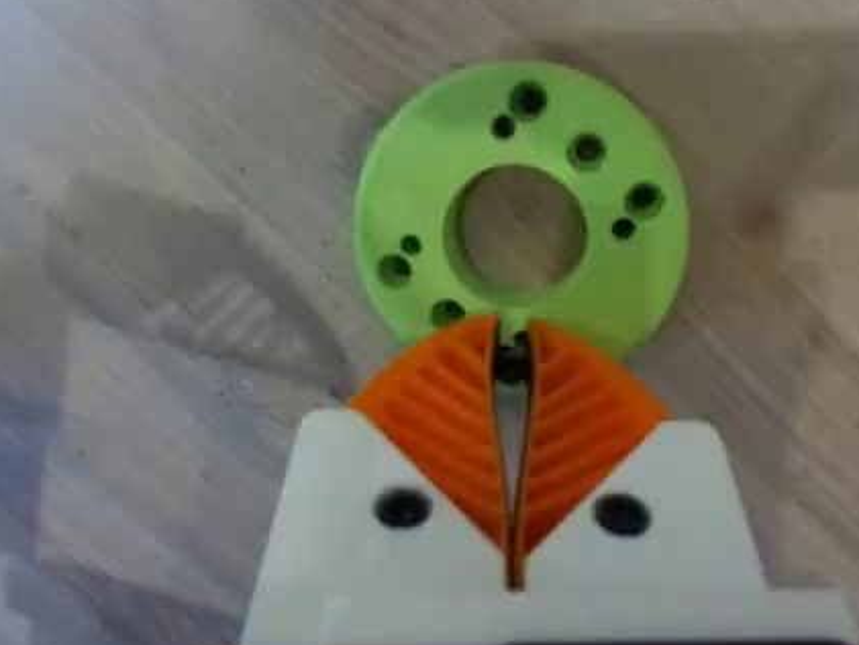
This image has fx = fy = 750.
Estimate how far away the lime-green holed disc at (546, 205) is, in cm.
20.1
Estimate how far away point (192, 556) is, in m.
0.26
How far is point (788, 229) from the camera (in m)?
0.21
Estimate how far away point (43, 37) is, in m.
0.22
